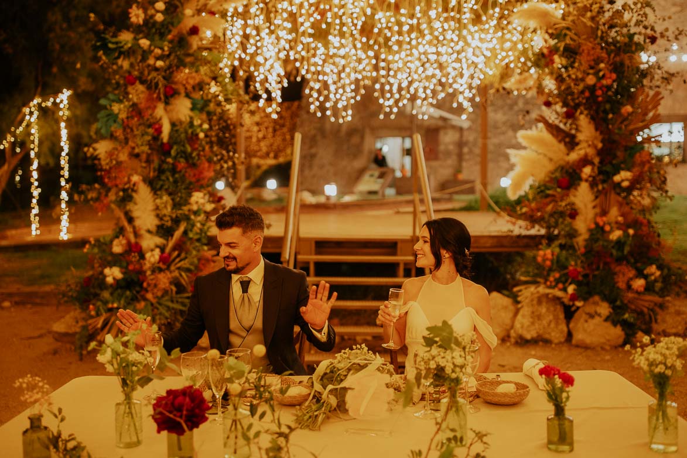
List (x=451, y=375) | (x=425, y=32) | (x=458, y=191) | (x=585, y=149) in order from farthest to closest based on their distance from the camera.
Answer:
(x=458, y=191) > (x=425, y=32) > (x=585, y=149) > (x=451, y=375)

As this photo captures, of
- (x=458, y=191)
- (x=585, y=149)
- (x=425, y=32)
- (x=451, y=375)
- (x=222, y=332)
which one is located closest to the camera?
(x=451, y=375)

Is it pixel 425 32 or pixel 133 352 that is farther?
pixel 425 32

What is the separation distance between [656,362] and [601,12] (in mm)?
5042

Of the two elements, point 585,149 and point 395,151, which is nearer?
point 585,149

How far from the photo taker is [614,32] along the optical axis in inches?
254

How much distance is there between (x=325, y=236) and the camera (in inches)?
299

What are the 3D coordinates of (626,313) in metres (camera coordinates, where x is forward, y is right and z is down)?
(6.47, 2.56, 0.77)

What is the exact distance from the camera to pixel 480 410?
2.43 metres

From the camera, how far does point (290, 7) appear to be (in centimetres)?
772

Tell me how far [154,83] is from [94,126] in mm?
773

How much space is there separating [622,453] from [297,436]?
0.96 m

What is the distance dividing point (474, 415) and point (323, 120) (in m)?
14.4

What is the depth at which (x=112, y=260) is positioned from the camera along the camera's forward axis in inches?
243

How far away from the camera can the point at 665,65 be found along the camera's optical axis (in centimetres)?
895

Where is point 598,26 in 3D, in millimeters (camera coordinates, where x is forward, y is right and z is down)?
(6316, 2253, -1786)

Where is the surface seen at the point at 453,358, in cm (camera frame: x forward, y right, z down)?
(203, 31, 37)

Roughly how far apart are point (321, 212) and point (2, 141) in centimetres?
580

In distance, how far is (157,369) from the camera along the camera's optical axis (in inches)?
92.0

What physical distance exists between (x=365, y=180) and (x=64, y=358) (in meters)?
10.6

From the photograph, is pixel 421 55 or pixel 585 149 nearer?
pixel 585 149

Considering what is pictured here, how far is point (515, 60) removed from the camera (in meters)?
7.32

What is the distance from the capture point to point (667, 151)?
10078 millimetres
